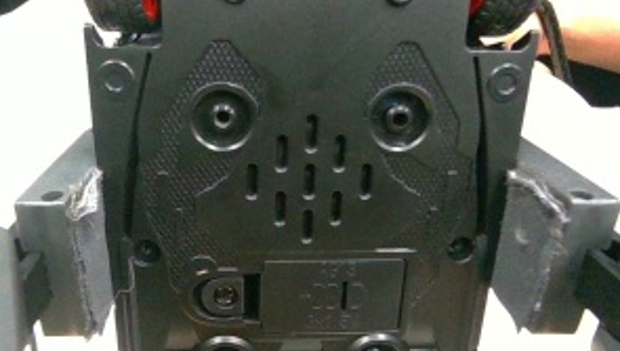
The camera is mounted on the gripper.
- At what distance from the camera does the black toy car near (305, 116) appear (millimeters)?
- 79 mm
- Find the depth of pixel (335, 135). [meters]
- 0.08 m
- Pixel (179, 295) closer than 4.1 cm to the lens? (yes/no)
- no
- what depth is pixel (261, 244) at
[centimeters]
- 8 cm
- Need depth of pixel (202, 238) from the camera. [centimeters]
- 8 cm
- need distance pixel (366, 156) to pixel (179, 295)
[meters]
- 0.04 m
